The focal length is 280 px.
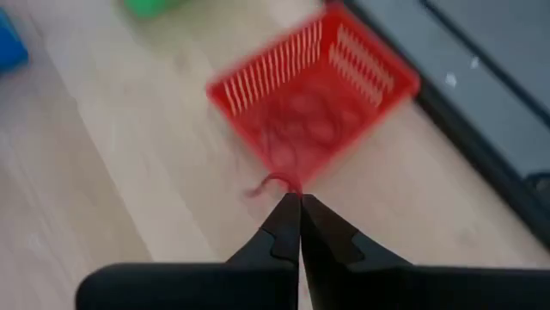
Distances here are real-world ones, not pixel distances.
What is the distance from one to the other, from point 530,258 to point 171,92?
1.228 ft

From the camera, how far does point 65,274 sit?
232mm

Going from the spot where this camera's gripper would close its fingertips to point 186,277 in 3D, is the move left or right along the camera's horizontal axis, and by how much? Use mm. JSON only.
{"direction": "left", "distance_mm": 22}

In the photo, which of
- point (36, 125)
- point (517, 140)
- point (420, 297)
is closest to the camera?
point (420, 297)

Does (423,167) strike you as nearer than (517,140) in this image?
Yes

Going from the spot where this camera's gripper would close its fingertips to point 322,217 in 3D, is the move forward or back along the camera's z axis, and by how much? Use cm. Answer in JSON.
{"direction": "back", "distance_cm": 2.6}

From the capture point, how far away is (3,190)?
25.1 cm

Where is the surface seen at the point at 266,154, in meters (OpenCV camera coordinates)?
(-0.009, -0.002, 0.270)

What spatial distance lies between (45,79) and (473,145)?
43.8 centimetres

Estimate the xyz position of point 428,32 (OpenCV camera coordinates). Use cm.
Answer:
(21.7, -17.7, 39.5)

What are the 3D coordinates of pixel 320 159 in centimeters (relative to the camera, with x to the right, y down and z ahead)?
(4.3, 0.3, 27.0)

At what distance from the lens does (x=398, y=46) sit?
0.30 meters

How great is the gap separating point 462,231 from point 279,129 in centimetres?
19.5

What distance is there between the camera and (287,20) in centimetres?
32.4

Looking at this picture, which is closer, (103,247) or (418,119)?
(103,247)

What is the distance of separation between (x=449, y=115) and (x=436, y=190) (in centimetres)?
7.6

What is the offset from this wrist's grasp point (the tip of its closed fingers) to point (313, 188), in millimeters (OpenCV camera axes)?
(24, 11, 153)

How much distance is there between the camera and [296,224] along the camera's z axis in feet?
0.26

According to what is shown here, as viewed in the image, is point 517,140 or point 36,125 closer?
point 36,125

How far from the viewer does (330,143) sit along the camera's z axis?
0.28 meters

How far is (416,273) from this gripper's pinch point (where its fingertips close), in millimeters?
73

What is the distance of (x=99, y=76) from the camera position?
0.29 metres

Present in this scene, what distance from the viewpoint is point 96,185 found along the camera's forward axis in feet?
0.84

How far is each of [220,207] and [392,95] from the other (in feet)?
0.62

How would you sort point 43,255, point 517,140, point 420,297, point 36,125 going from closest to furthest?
point 420,297
point 43,255
point 36,125
point 517,140

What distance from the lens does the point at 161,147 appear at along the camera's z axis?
270 mm

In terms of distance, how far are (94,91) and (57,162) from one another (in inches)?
3.10
